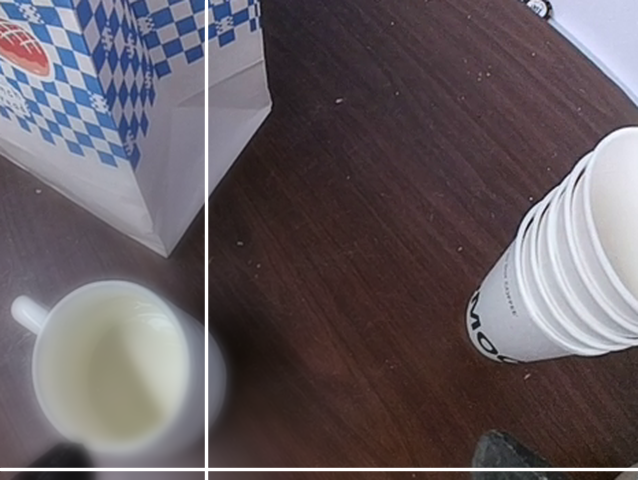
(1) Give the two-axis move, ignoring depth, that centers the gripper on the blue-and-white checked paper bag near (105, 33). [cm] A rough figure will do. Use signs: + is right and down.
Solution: -8, -9
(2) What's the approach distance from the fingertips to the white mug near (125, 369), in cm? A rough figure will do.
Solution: 16
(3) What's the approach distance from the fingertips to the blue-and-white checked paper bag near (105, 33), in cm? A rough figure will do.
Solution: 14
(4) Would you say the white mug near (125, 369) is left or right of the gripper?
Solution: left
